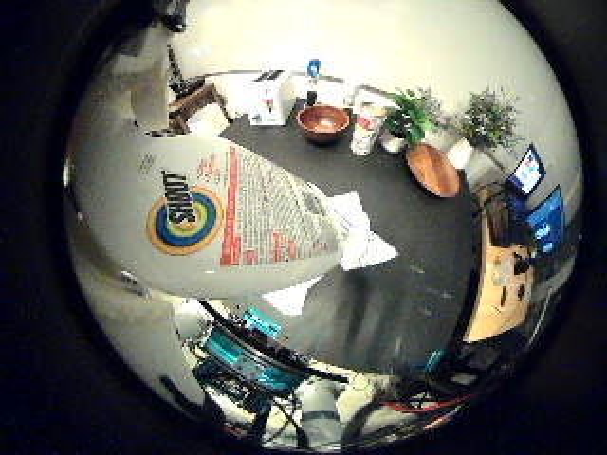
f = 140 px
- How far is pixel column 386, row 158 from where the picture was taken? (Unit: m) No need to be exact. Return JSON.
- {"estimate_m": 0.51}
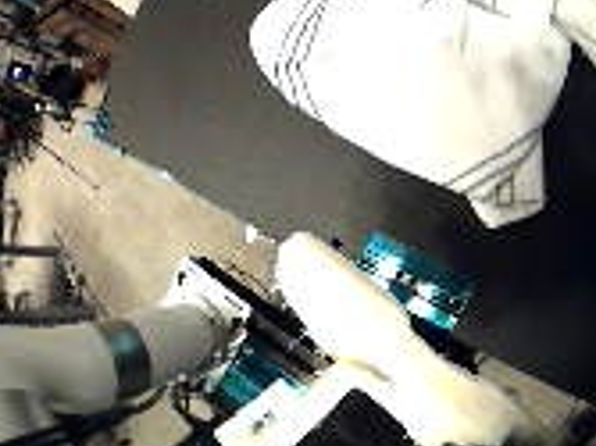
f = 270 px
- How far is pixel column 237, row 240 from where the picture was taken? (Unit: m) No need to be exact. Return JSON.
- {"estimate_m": 1.15}
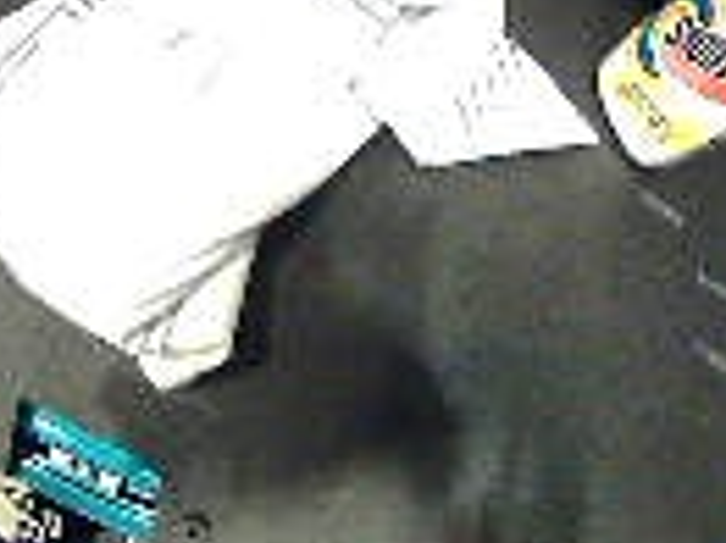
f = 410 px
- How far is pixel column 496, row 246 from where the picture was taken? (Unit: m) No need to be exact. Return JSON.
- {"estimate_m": 0.24}
